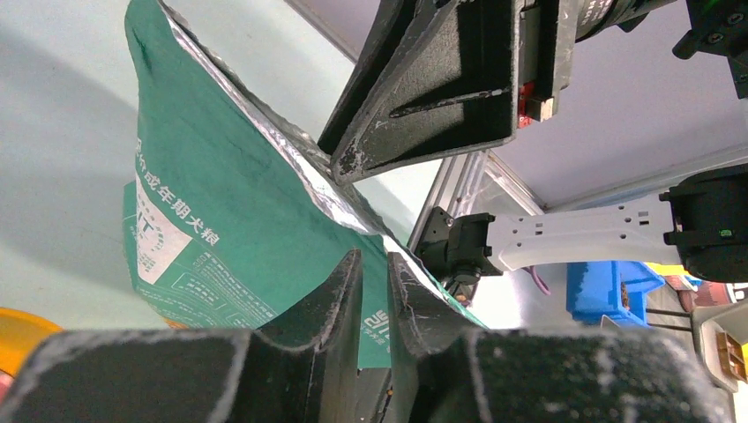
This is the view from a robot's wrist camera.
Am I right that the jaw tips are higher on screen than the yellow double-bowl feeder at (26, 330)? yes
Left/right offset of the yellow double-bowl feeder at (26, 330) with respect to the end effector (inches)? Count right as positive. -12
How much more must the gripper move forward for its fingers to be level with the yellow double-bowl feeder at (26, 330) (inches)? 2
